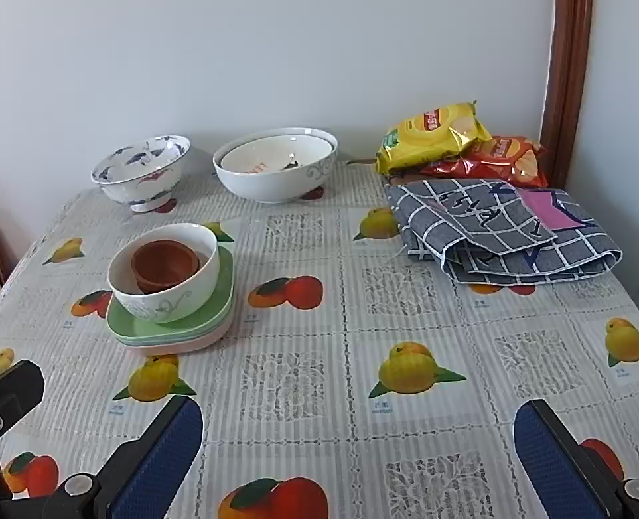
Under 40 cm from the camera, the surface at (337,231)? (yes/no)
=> No
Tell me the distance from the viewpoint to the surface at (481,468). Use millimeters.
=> The surface at (481,468) sits about 268 mm away.
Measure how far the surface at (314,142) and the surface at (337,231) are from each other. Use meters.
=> I'd say 0.210 m.
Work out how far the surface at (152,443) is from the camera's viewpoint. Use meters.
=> Looks like 0.084 m.
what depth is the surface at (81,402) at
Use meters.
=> 0.344 m from the camera.
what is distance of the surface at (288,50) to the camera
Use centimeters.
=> That's 64.2 cm.
